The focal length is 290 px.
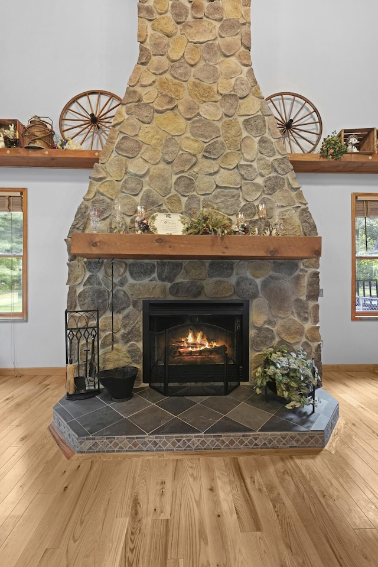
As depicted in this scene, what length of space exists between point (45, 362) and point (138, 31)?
11.2 feet

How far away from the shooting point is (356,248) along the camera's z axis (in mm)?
3539

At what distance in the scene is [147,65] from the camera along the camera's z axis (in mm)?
2547

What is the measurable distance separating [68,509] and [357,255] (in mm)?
3706

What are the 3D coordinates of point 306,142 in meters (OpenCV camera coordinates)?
(1.38, -1.67, 3.41)

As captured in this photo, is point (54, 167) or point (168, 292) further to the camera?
point (54, 167)

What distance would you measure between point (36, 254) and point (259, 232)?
2.49 meters

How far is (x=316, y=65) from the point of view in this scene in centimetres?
336

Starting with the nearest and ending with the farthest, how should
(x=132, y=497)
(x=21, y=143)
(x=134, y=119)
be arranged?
(x=132, y=497), (x=134, y=119), (x=21, y=143)

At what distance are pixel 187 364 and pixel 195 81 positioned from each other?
8.31ft

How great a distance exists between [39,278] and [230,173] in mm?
2386

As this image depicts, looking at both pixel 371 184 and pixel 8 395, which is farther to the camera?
pixel 371 184

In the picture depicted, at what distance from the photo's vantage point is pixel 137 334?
2.65 metres

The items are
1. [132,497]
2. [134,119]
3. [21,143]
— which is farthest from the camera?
[21,143]

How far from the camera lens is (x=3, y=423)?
227 centimetres

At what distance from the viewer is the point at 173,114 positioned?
257 cm

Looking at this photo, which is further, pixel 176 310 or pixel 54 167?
pixel 54 167

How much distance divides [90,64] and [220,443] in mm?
3959

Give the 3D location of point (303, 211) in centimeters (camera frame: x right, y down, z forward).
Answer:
(104, -65, 263)

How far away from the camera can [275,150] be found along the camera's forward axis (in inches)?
104

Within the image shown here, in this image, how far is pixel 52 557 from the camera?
1.19m

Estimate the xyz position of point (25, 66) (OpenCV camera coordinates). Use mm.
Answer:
(-1820, -2407, 3209)

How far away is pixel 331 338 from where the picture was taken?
3.47m
